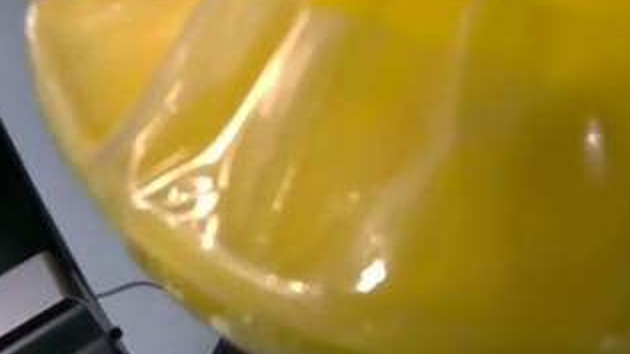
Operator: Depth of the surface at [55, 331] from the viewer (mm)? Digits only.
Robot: 524
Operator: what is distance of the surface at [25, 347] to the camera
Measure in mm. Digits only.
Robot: 519
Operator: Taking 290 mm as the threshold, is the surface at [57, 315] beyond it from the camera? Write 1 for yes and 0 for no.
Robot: 1
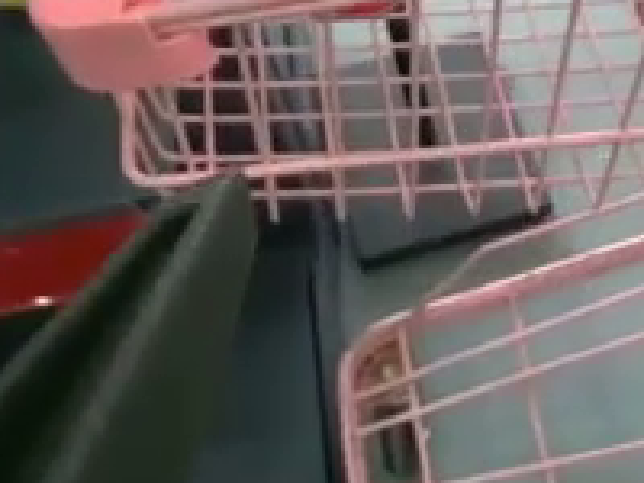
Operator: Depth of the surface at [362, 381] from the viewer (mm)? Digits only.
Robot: 975
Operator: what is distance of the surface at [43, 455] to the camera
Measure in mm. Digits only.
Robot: 92
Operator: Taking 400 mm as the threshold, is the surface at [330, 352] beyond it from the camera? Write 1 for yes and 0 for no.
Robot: 1
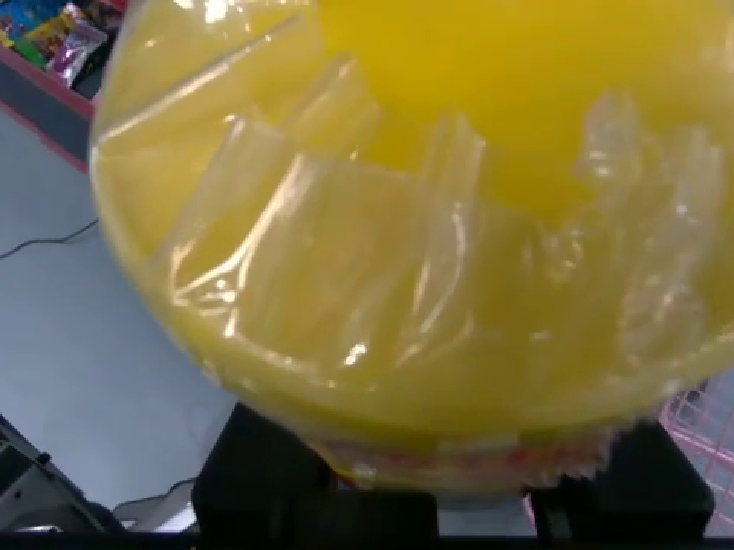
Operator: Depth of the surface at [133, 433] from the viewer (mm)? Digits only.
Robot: 1252
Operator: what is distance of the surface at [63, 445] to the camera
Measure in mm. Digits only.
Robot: 1257
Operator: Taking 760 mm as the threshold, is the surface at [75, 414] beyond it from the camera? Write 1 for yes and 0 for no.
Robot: 1
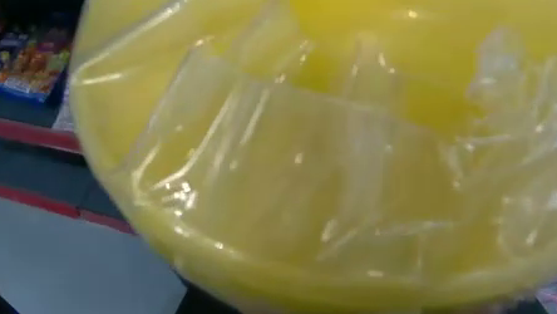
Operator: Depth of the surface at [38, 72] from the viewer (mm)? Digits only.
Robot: 921
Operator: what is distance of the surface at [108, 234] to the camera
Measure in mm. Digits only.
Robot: 1294
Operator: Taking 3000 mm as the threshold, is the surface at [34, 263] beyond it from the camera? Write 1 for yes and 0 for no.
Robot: 0
